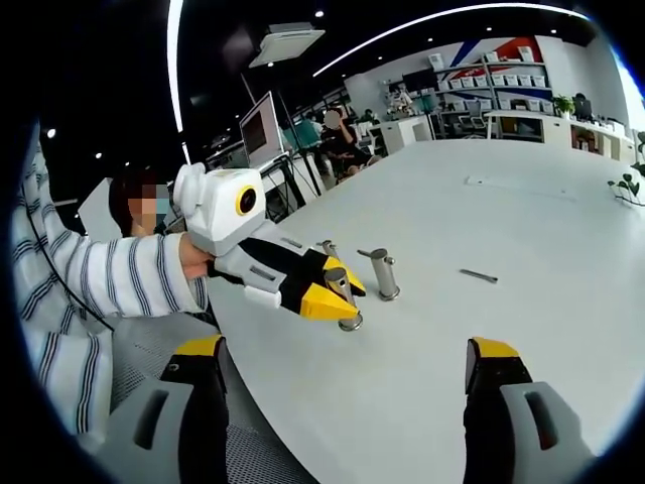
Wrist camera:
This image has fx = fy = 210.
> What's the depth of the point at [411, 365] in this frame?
16.9cm
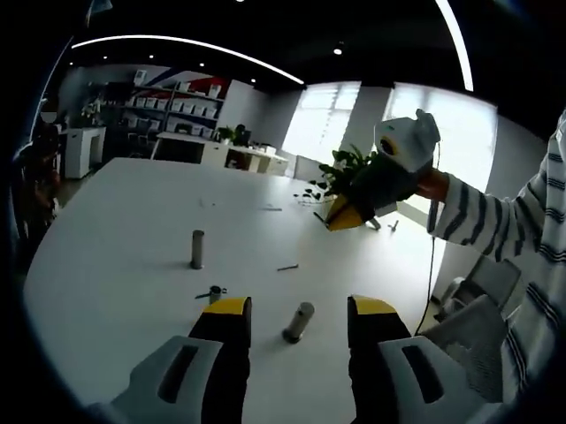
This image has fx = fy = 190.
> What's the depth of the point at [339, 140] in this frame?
314.0cm
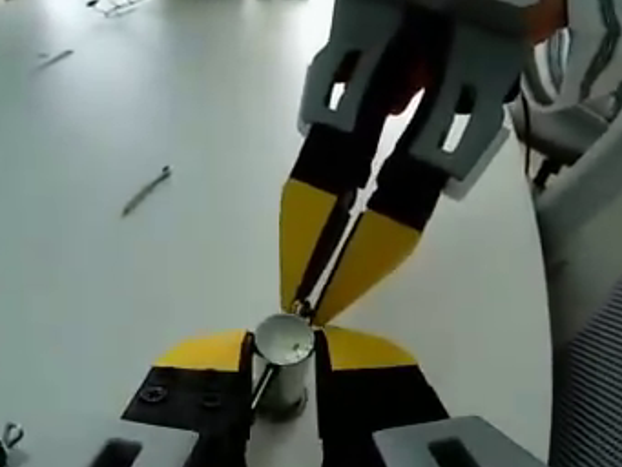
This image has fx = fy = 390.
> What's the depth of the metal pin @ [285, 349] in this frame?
12.4cm
